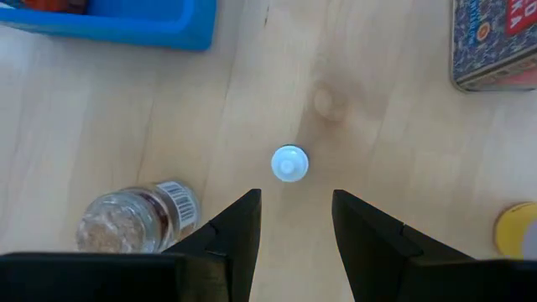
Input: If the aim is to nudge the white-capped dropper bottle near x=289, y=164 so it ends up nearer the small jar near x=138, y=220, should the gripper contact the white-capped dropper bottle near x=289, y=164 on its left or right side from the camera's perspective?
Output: right
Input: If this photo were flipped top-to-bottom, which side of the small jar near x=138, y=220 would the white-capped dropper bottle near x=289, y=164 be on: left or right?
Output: right
